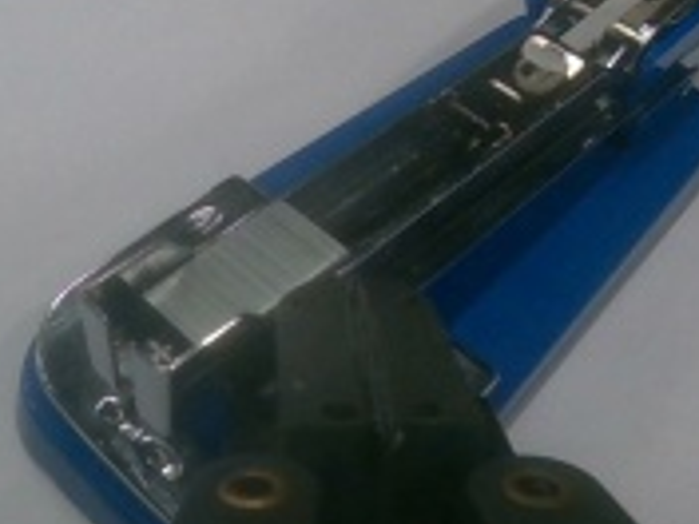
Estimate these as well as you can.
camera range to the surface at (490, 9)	8 inches
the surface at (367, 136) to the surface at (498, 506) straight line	3 inches
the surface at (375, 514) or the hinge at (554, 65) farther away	the hinge at (554, 65)
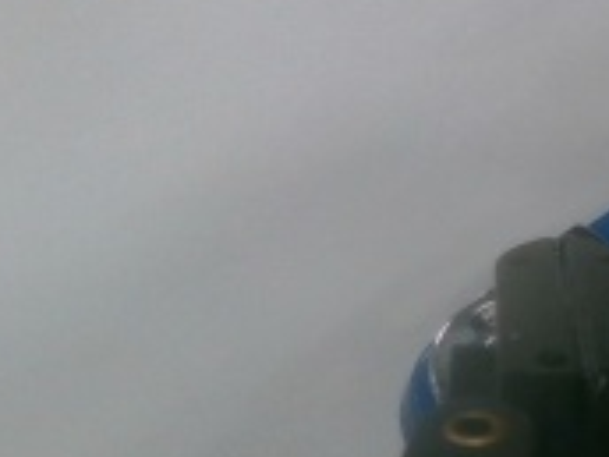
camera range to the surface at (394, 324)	6 inches
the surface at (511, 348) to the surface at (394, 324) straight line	3 inches
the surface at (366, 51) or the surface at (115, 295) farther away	the surface at (366, 51)
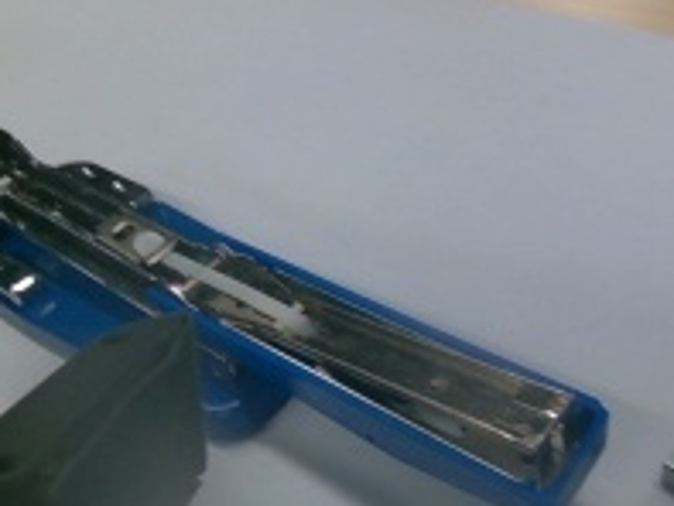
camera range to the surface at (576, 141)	10 inches
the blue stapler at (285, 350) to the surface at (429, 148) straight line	5 inches
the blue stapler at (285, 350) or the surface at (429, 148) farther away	the surface at (429, 148)
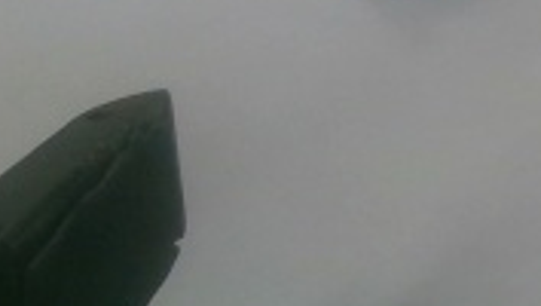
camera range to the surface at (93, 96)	8 inches
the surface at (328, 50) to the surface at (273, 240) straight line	3 inches
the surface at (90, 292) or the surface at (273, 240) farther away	the surface at (273, 240)
